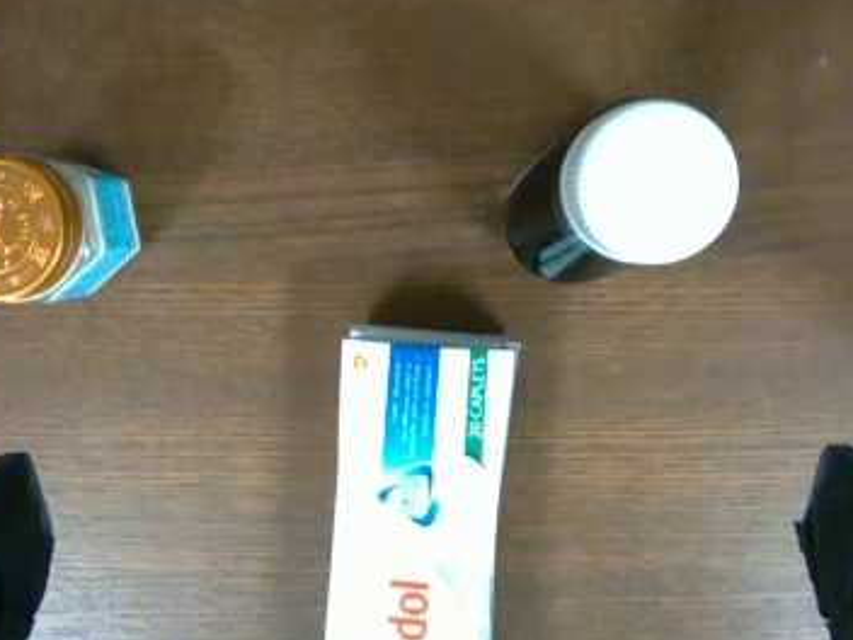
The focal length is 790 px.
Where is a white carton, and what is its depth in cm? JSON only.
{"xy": [422, 379], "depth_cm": 22.2}
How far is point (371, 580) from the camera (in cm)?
22.2
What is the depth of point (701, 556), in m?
0.250
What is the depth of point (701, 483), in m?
0.250
